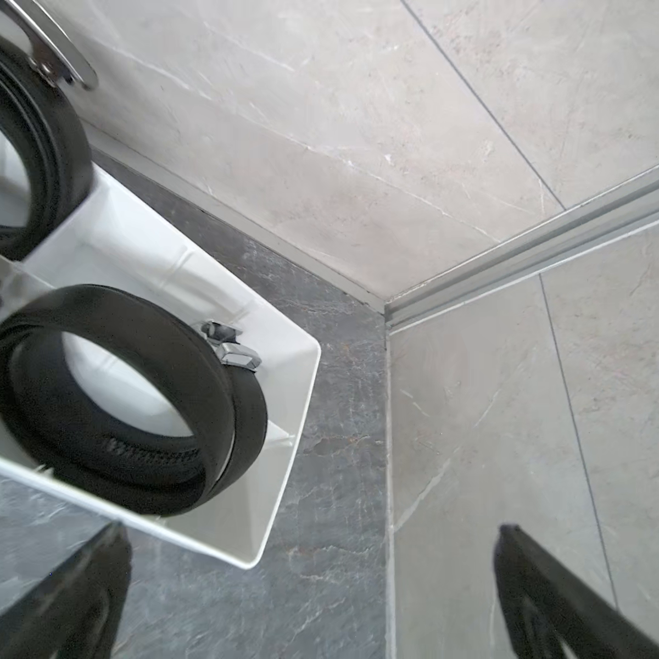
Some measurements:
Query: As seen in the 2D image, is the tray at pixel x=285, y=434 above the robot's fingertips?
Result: Yes.
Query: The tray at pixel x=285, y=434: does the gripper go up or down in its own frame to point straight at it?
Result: Down.
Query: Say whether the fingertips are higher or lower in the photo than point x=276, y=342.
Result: Lower.
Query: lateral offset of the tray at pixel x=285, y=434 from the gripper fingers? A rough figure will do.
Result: Left 3 centimetres.
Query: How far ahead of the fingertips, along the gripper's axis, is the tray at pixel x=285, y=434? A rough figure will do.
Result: About 14 centimetres.
